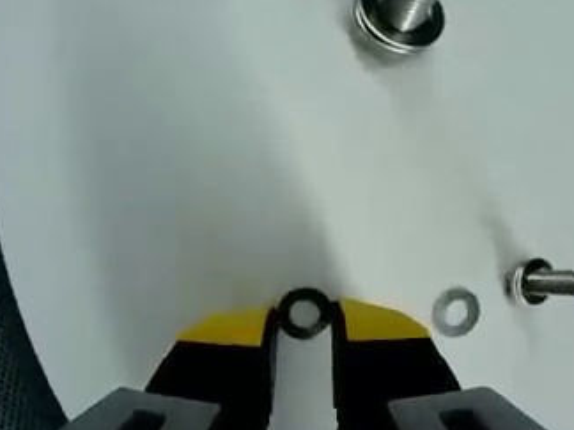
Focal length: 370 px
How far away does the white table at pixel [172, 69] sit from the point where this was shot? 14 cm
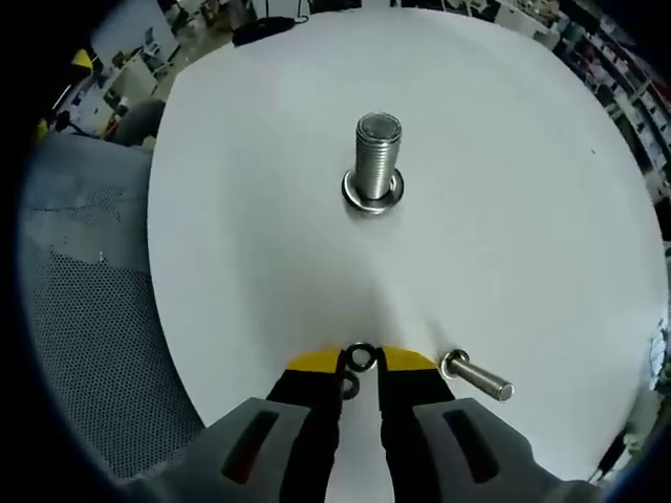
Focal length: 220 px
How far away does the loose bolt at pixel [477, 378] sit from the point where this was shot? 8 cm
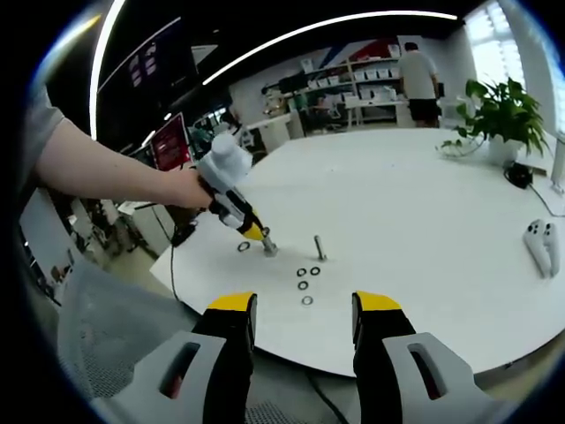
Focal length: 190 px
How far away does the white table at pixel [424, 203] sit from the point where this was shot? 37 cm
